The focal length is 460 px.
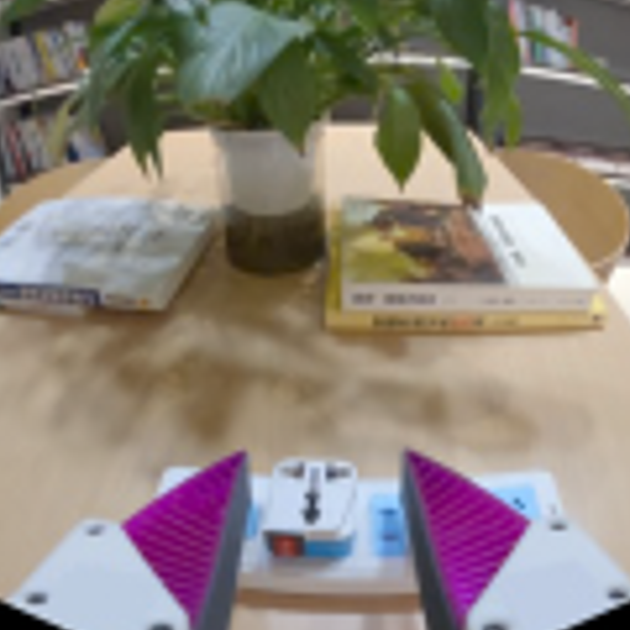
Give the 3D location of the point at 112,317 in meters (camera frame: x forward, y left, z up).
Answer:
(0.364, 0.171, -0.005)

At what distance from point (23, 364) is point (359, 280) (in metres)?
0.28

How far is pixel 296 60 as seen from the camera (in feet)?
0.72

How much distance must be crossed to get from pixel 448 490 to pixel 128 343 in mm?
281

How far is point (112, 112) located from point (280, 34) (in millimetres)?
2002

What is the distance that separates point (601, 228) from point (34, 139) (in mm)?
2181

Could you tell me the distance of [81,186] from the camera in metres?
0.64

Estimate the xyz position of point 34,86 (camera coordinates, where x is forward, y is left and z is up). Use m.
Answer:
(1.570, 1.262, 0.987)

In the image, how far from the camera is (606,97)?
5.310ft

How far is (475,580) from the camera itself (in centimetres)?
8.5

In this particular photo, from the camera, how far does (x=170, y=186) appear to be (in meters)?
0.60

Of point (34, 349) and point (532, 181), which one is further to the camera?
point (532, 181)

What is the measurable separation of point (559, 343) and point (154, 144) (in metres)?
0.32

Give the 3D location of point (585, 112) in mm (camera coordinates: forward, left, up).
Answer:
(1679, -1243, 896)

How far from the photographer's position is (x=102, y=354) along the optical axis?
0.33 meters

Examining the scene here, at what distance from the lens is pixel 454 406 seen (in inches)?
11.07

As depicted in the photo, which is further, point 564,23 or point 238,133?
point 564,23

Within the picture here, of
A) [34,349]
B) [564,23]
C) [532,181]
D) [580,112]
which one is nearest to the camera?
[34,349]

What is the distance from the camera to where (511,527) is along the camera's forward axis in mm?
102

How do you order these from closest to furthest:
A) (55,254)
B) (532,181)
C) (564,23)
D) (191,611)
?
(191,611), (55,254), (532,181), (564,23)

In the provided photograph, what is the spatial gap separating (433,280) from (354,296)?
0.06 meters

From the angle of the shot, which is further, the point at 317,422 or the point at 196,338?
the point at 196,338

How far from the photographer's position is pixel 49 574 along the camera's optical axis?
0.255ft
